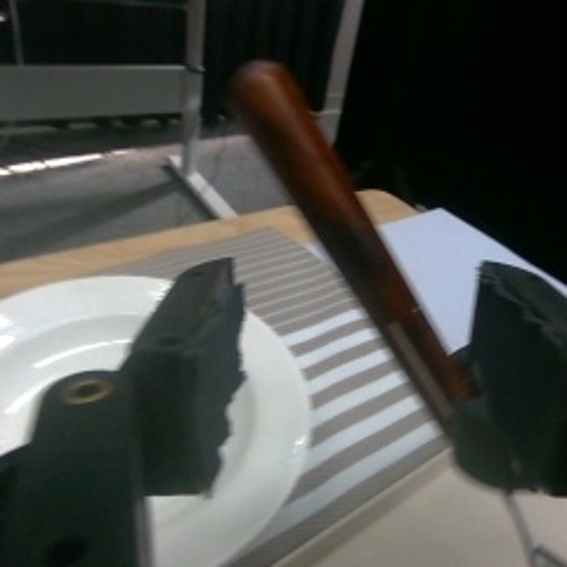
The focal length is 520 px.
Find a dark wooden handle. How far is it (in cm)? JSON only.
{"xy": [270, 105], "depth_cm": 9.6}
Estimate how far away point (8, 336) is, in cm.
29.9
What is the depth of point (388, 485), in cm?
29.9
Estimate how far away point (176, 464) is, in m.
0.077
